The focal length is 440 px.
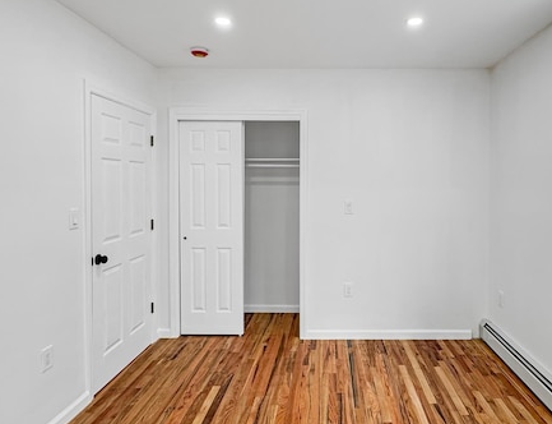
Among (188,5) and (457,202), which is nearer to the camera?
(188,5)

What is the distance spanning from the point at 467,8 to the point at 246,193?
9.79 ft

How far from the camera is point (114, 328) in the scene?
11.1 feet

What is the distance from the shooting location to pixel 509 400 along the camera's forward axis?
2.68 m

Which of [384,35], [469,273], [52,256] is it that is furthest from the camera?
[469,273]

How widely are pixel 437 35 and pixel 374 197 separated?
1439 mm

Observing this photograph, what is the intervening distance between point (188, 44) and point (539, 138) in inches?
104

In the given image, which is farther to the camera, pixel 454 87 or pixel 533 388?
pixel 454 87

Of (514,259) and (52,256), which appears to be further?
(514,259)

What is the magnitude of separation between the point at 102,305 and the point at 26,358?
0.81m

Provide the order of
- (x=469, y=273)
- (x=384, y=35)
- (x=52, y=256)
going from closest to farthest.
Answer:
1. (x=52, y=256)
2. (x=384, y=35)
3. (x=469, y=273)

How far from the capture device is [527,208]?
3152mm

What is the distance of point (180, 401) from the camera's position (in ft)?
9.49

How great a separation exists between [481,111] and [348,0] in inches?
77.2

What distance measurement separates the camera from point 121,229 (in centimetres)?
354

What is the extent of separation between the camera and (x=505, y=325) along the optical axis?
3.51 metres

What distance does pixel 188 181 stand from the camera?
13.9 feet

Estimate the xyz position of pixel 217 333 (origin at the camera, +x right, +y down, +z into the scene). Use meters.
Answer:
(-0.55, 1.17, 4.24)

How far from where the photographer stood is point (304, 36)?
10.8 ft

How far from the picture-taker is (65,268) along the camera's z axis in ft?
9.28

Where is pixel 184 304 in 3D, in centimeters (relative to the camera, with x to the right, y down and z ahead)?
(-86, 88, 425)

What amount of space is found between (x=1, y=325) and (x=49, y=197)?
0.75 m

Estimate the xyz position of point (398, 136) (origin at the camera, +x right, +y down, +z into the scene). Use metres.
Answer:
(1.12, -0.68, 4.02)
